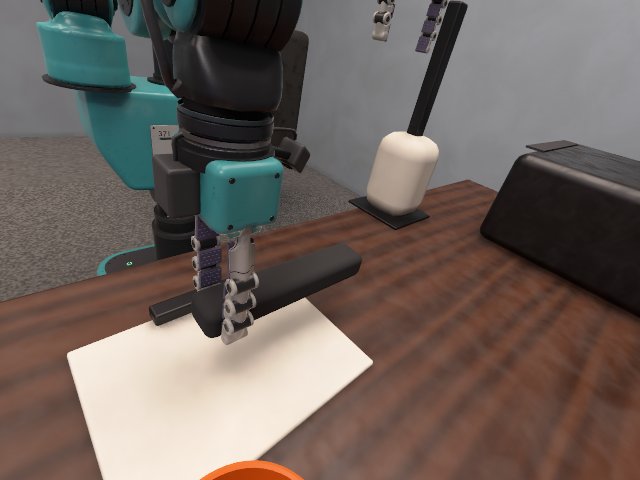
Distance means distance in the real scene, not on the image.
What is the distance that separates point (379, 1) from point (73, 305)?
1.958 ft

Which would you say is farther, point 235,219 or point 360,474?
point 360,474

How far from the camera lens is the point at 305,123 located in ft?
10.319

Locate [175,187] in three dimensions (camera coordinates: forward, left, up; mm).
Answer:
(198, 93, 34)

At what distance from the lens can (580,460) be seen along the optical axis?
1.119 ft

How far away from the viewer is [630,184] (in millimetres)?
582

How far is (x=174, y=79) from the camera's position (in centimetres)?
18.5

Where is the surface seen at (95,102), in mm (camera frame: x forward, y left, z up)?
(679, 495, 303)

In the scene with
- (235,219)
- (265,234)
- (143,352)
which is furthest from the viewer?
(265,234)

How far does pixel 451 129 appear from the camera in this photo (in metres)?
2.104

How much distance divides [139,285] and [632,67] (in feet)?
7.117

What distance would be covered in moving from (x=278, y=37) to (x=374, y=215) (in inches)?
23.84

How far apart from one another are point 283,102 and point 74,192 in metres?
1.498

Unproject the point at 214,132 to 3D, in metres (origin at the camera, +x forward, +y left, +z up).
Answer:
(0.188, 0.064, 0.066)

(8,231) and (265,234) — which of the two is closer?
(265,234)

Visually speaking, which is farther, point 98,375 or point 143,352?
point 143,352

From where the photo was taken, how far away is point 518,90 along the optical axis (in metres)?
1.778

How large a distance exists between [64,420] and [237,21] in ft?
1.183

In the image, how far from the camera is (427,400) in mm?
368

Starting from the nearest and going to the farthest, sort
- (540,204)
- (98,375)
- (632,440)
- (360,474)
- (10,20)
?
(360,474)
(98,375)
(632,440)
(540,204)
(10,20)

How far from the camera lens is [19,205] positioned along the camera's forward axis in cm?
176.7

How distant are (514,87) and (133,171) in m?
2.022

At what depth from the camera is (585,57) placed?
5.070 ft
